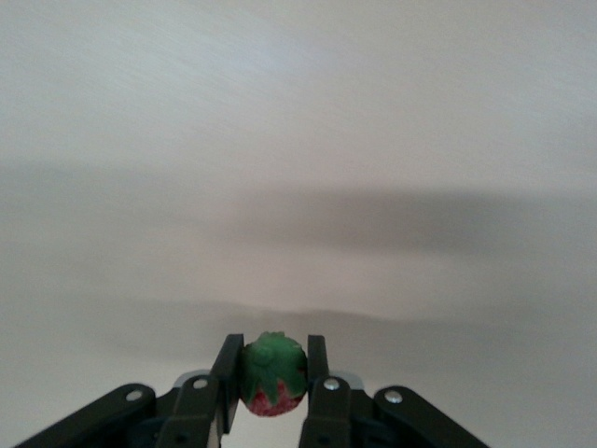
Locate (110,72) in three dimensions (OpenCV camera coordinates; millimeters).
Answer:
(-92, -74, 173)

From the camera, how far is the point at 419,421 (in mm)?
98

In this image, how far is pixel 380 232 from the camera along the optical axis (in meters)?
0.18

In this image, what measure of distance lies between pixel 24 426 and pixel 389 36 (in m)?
0.31

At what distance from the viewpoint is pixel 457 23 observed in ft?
0.52

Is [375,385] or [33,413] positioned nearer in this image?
[375,385]

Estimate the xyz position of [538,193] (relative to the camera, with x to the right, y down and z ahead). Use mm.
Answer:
(115, -15, 173)

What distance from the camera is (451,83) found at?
6.46 inches

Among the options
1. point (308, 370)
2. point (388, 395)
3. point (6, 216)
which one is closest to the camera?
point (388, 395)

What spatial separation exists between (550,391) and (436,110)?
166 mm

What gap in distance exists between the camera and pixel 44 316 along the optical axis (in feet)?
0.68

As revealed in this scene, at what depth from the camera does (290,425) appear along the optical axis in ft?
0.70

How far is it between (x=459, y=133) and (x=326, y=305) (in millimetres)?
109

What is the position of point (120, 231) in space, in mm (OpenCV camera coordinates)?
(-96, 3, 192)

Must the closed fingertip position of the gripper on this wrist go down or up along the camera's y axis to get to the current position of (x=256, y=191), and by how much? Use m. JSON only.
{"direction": "up", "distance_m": 0.077}

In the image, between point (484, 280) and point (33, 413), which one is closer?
point (484, 280)

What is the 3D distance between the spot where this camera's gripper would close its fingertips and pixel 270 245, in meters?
0.06

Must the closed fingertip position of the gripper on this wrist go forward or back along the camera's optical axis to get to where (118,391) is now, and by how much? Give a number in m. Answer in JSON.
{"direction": "back", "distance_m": 0.052}

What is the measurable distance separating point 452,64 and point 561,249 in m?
0.11

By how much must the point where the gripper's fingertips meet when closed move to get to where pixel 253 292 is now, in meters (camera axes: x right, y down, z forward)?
(-0.015, -0.023, 0.032)

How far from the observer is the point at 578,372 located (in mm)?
193

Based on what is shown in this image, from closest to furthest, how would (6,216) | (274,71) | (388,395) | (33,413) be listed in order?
(388,395) → (274,71) → (6,216) → (33,413)

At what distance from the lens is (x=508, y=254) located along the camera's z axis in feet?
0.59

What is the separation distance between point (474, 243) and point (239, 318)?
130 mm

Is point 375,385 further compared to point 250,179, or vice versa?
point 375,385

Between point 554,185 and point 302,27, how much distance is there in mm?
140

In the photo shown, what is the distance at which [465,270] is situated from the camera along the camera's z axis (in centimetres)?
18.5
